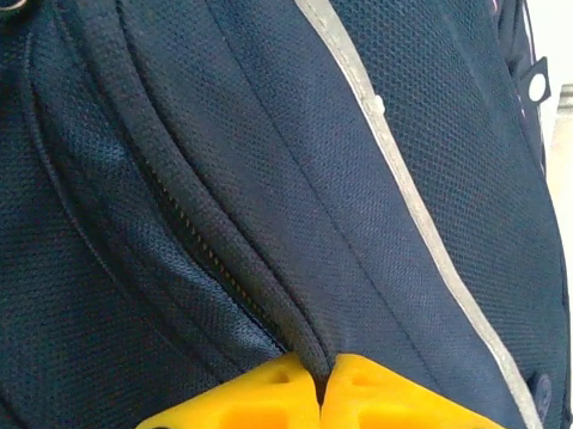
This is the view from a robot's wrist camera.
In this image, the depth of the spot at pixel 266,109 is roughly 0.094 meters.
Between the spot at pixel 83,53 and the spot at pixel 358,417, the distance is 0.072 meters.
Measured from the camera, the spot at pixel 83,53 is 0.079 meters away.
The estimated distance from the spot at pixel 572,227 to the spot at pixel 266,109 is 0.715 meters.
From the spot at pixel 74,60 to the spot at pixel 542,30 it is 0.640 meters.
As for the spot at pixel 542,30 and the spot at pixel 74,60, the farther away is the spot at pixel 542,30.
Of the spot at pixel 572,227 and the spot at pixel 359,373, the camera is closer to the spot at pixel 359,373.
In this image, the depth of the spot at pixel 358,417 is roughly 0.067 meters.
